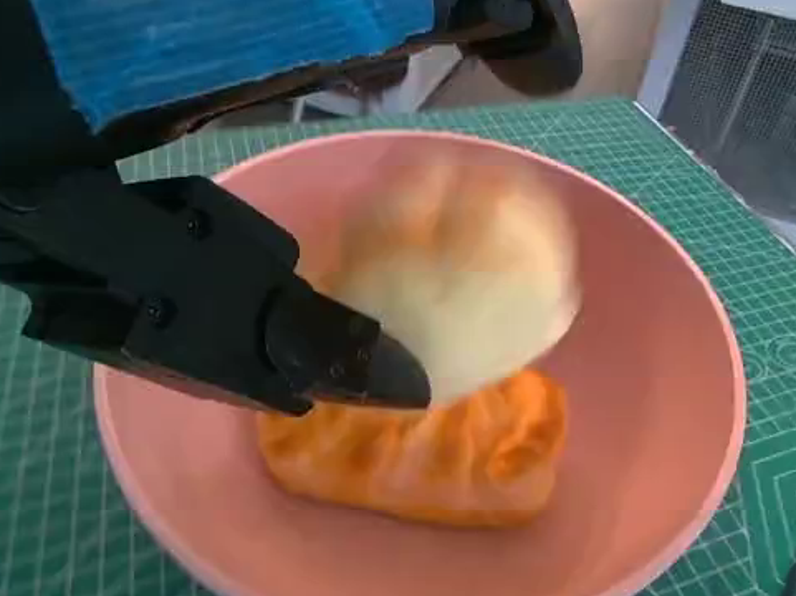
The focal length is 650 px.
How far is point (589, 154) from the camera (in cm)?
45.6
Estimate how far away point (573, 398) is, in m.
0.27
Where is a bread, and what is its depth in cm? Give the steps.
Pixel: (472, 462)
Opposite edges: (281, 486), (562, 441)
Span in the image = √((562 − 281)² + (486 − 441)²) = 285 px
Actual span ≈ 9.5 cm
Depth = focal length × actual span ÷ span in the image = 650 × 9.5 ÷ 285 = 21.7 cm
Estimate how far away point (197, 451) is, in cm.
20.0
